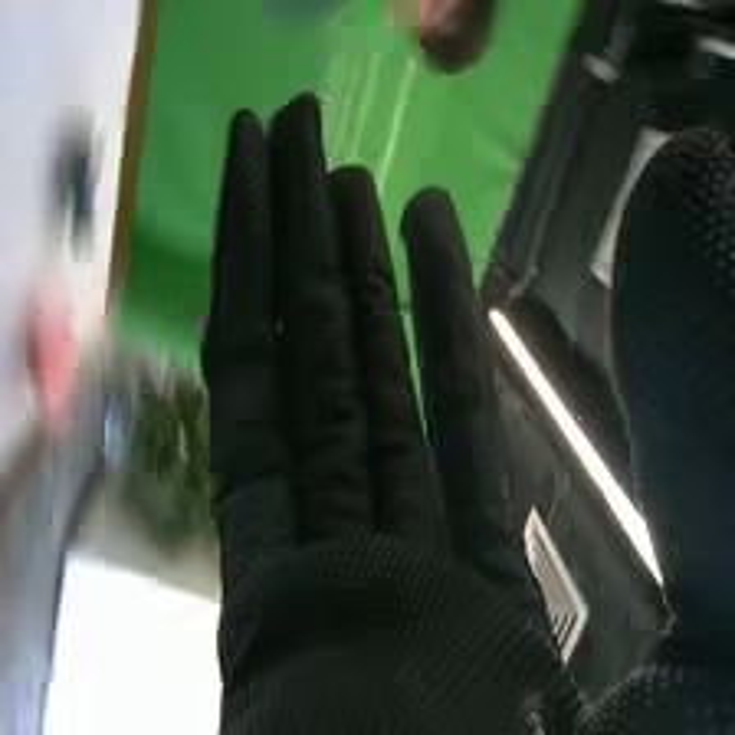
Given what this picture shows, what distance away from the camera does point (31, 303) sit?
0.757 feet

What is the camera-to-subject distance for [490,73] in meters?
1.211

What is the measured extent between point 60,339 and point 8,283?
2.34 inches

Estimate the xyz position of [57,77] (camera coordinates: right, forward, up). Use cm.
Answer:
(-18.4, 21.6, 9.5)

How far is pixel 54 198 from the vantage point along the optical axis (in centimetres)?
23.5

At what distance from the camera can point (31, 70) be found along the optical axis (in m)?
0.195

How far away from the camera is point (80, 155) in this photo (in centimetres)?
25.4

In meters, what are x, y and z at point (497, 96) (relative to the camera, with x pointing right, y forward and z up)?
(0.419, 1.229, 0.503)

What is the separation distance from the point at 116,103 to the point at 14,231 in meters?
0.116

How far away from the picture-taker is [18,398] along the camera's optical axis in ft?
0.779

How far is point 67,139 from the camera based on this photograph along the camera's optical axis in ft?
0.779

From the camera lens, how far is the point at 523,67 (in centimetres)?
121.7

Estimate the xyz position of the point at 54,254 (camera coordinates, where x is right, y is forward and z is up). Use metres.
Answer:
(-0.213, 0.246, 0.042)

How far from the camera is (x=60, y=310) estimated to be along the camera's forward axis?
26.6 cm
